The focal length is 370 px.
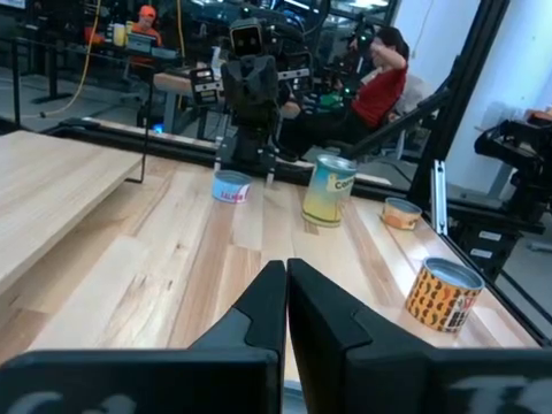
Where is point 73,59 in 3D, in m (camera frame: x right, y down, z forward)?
(-1.884, -1.372, 3.322)

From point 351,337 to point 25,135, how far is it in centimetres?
63.9

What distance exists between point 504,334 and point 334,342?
0.465 meters

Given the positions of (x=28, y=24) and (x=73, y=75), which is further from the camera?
(x=73, y=75)

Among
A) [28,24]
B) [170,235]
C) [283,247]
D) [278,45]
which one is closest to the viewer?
[170,235]

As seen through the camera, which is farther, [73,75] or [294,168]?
[73,75]

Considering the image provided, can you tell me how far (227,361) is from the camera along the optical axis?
0.034 meters

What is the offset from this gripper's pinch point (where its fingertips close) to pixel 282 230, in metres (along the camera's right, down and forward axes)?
(0.006, 0.015, 0.448)

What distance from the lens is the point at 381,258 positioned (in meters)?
0.548

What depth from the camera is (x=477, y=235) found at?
832mm

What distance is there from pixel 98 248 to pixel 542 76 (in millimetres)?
4071

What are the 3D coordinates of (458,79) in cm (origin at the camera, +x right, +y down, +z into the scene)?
(33.5, -23.5, 71.0)

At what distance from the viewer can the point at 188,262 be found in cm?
42.2

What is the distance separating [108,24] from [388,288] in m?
3.399

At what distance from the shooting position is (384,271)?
513 mm

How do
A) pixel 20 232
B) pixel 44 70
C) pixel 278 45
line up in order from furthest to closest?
1. pixel 44 70
2. pixel 278 45
3. pixel 20 232

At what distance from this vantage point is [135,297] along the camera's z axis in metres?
0.347

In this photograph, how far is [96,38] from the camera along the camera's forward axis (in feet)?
10.013

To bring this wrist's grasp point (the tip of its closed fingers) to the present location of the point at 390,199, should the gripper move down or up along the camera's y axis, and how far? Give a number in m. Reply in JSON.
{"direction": "up", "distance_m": 0.034}

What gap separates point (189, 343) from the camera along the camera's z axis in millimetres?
311

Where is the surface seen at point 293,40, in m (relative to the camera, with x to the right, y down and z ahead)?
(0.029, -0.278, 0.628)

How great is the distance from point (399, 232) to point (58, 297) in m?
0.529

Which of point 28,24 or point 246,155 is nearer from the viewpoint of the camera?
point 246,155

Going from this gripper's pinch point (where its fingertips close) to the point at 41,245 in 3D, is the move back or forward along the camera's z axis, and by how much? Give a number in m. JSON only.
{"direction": "forward", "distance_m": 0.200}

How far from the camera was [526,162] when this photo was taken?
0.773 metres

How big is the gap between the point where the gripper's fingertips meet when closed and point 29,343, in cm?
26.3

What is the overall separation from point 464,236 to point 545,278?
8.042ft
